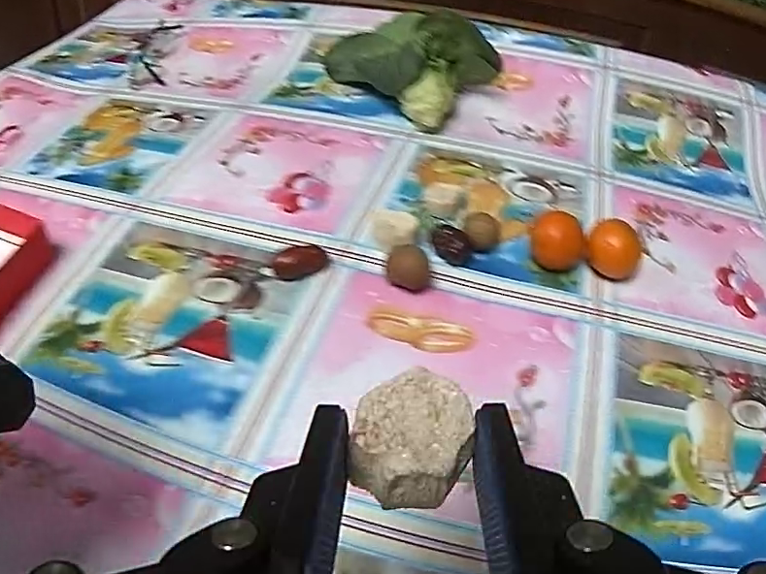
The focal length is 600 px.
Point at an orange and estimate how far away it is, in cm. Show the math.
Position in the image: (555, 232)
Opposite edges: (557, 209), (557, 271)
Size in the image = 271 - 209 = 62 px
Actual size ≈ 3.3 cm
Depth = focal length · actual size / size in the image = 600 · 3.3 / 62 = 31.9 cm
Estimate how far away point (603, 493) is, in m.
0.222
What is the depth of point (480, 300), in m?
0.300
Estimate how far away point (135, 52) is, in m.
0.521
